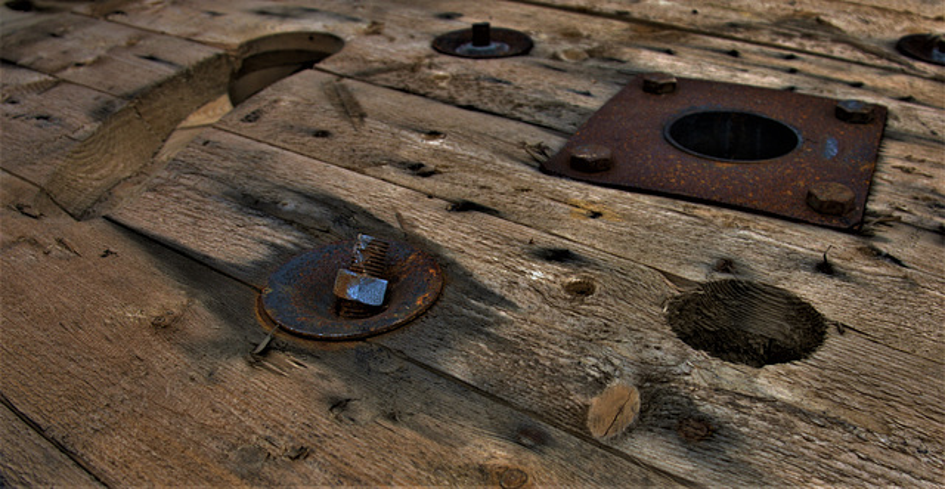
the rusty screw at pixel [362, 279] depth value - 46.3 cm
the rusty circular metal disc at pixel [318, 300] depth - 48.4 cm
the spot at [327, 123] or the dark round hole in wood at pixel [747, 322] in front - the dark round hole in wood at pixel [747, 322]
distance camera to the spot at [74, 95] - 71.3 cm
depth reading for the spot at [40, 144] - 65.1 cm
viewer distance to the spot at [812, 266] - 49.7 cm
